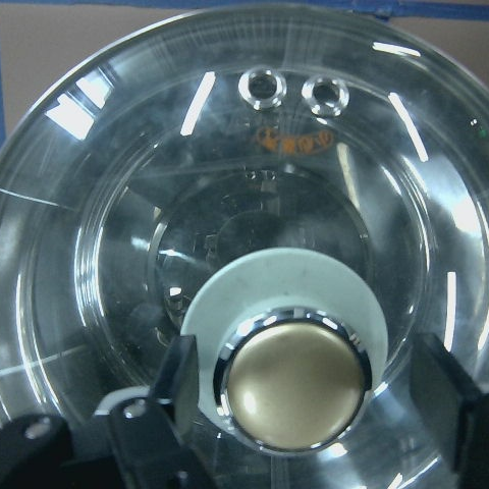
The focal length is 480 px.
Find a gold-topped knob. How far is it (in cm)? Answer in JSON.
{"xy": [292, 381], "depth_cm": 13.0}
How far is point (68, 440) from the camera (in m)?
0.10
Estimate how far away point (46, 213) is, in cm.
18.4
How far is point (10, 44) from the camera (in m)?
0.29
